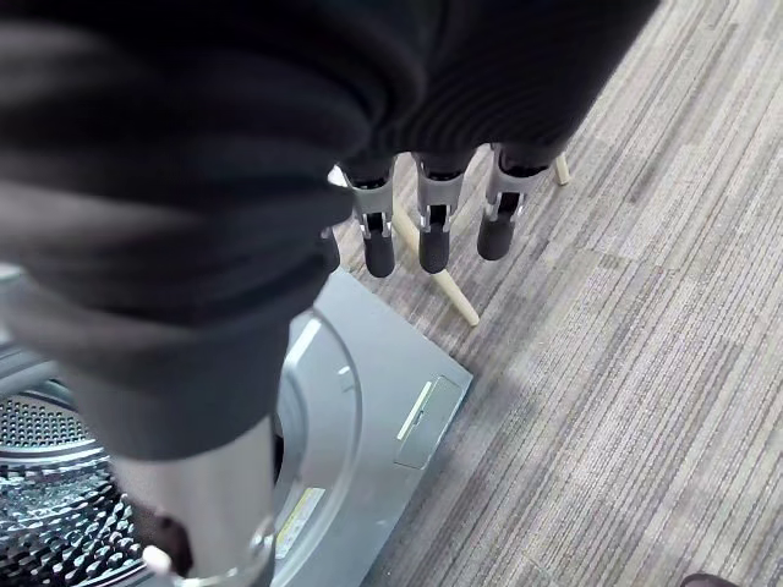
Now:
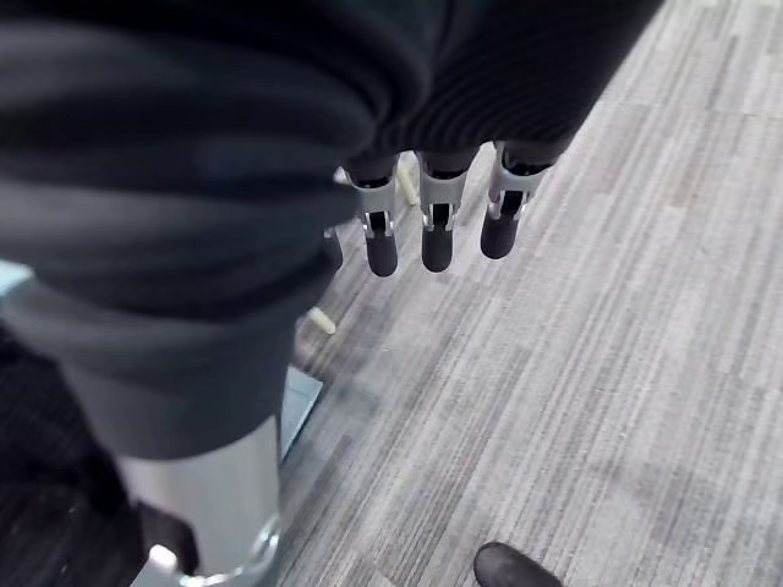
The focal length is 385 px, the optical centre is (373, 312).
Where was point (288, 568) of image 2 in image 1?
[446, 564]
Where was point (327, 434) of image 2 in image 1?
[479, 429]
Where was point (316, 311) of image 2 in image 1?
[462, 299]
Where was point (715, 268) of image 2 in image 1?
out of view
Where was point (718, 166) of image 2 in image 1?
out of view
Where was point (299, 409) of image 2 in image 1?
[453, 400]
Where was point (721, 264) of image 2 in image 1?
out of view
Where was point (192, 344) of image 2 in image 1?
on the gripper
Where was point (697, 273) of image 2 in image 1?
out of view
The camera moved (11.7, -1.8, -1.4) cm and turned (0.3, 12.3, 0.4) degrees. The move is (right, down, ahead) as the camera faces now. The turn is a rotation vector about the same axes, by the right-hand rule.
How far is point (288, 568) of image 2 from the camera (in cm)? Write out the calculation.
In image 1: (446, 564)
Lens distortion: small
With the camera's turn undone = (446, 564) rotated by (-0.3, -12.3, -0.4) degrees = (364, 562)
Shift in x = 364 - 288 = 76 px
Pixels from centre = 364 - 373 = -9 px
Depth = (focal length * move right - pixels from centre * move ahead) / shift = (385 * 11.7 - (-9) * (-1.4)) / 76 = (4504.5 - 12.6) / 76 = 4491.9 / 76 = 59.1 cm
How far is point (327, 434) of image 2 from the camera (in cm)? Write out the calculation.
In image 1: (479, 429)
Lens distortion: small
With the camera's turn undone = (479, 429) rotated by (-0.3, -12.3, -0.4) degrees = (395, 427)
Shift in x = 395 - 327 = 68 px
Pixels from centre = 395 - 373 = 22 px
Depth = (focal length * move right - pixels from centre * move ahead) / shift = (385 * 11.7 - 22 * (-1.4)) / 68 = (4504.5 - (-30.8)) / 68 = 4535.3 / 68 = 66.7 cm
